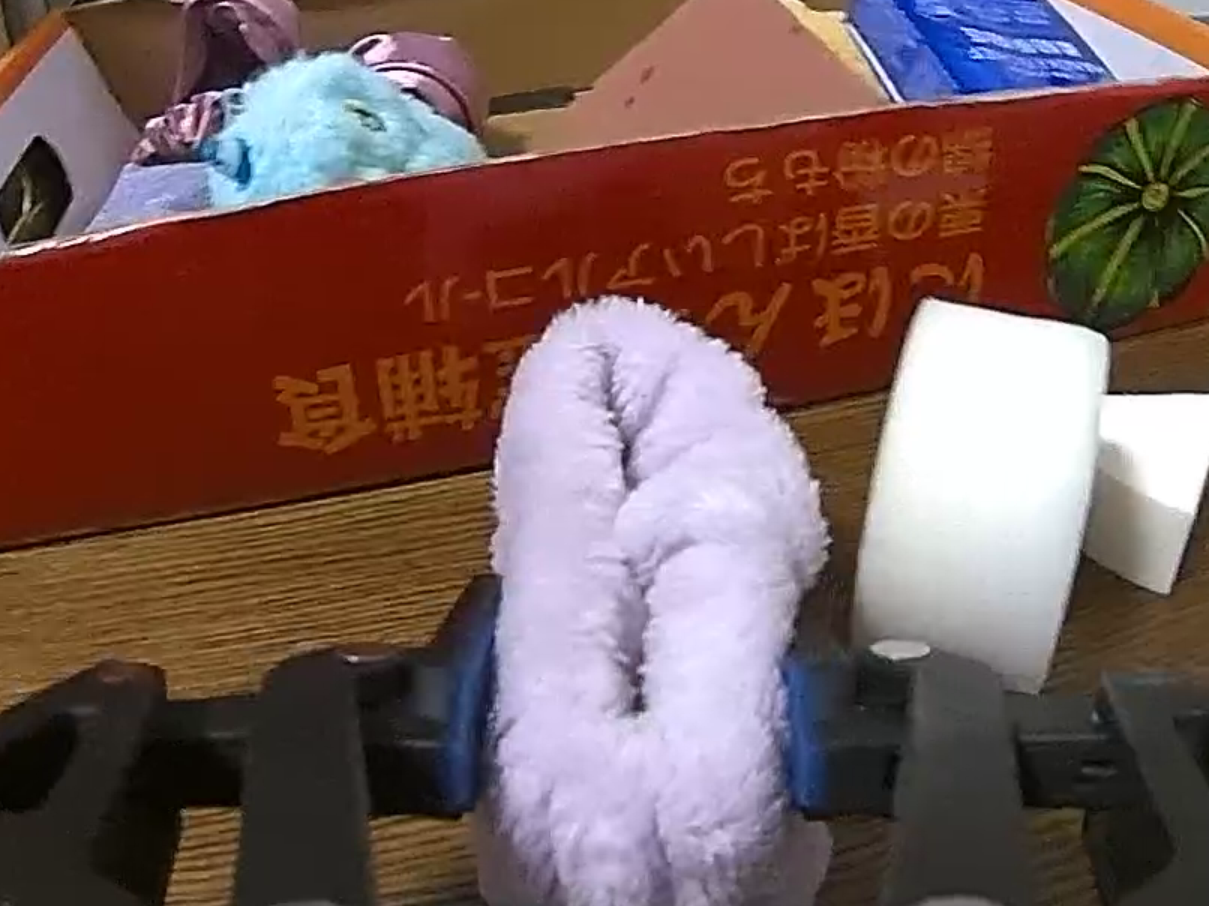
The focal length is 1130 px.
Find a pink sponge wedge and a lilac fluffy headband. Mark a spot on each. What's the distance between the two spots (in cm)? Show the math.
Pink sponge wedge: pixel (734, 62), depth ≈ 27.7 cm
Lilac fluffy headband: pixel (644, 527), depth ≈ 13.4 cm
Difference across the image ≈ 9.4 cm
Depth difference = 27.7 − 13.4 = 14.3 cm
Distance = √(difference across the image² + depth difference²) = √(9.4² + 14.3²) = 17.1 cm
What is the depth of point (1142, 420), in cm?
20.0
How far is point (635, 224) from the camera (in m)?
0.214
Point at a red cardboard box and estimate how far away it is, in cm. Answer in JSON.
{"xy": [374, 362], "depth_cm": 21.5}
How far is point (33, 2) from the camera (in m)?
3.262
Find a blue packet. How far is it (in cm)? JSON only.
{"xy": [974, 32], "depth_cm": 25.2}
